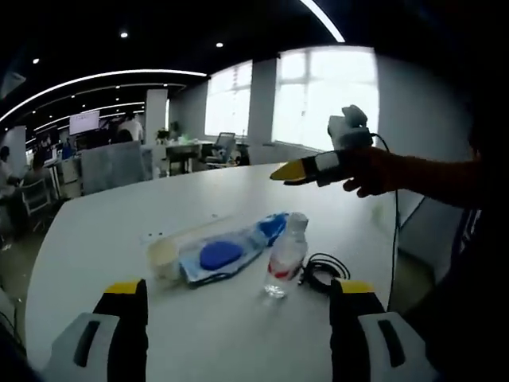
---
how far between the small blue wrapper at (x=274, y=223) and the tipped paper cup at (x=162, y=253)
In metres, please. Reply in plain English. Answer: The actual distance between the small blue wrapper at (x=274, y=223) and the tipped paper cup at (x=162, y=253) is close to 0.336 meters.
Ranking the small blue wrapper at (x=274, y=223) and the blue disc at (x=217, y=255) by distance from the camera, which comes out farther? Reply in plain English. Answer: Seen from the camera, of the small blue wrapper at (x=274, y=223) and the blue disc at (x=217, y=255) the further one is the small blue wrapper.
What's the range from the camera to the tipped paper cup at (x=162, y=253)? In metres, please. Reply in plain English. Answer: In this image, the depth of the tipped paper cup at (x=162, y=253) is roughly 0.275 meters.
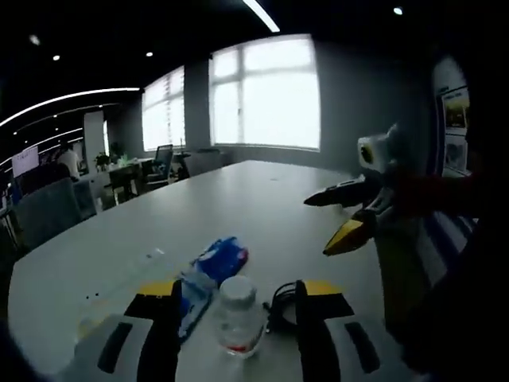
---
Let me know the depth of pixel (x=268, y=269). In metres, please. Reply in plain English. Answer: The camera sees pixel (x=268, y=269) at a depth of 0.375 meters.
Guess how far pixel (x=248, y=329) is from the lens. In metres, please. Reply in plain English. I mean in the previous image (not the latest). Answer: The z-distance from the camera to pixel (x=248, y=329) is 0.227 meters.
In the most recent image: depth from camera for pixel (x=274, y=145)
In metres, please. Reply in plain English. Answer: Seen from the camera, pixel (x=274, y=145) lies at a depth of 2.067 meters.
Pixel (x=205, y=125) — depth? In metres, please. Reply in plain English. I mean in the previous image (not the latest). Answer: The range from the camera to pixel (x=205, y=125) is 3.981 meters.
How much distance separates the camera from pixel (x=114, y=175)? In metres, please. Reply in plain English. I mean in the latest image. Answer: From the lens, pixel (x=114, y=175) is about 2.131 meters away.
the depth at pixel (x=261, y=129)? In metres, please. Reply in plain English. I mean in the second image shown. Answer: The depth of pixel (x=261, y=129) is 2.080 meters.
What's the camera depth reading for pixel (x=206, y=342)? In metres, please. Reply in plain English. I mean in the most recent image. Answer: The camera's distance to pixel (x=206, y=342) comes out to 0.205 meters.
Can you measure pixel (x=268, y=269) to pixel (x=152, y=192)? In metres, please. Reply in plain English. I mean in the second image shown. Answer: The Euclidean distance from pixel (x=268, y=269) to pixel (x=152, y=192) measures 0.838 meters.
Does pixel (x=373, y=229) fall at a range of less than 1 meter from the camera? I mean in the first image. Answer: yes
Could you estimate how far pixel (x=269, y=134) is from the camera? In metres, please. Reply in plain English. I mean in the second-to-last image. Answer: Pixel (x=269, y=134) is at a depth of 2.604 meters.
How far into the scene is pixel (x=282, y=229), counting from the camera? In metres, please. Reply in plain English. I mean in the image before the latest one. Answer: The camera is separated from pixel (x=282, y=229) by 0.503 meters.
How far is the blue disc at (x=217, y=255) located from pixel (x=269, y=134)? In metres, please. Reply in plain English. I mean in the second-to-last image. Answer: Measured in 3D, the distance from the blue disc at (x=217, y=255) to pixel (x=269, y=134) is 2.582 meters.
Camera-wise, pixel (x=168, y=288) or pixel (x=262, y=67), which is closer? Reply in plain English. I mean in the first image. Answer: Depth-wise, of pixel (x=168, y=288) and pixel (x=262, y=67), the nearer is pixel (x=168, y=288).
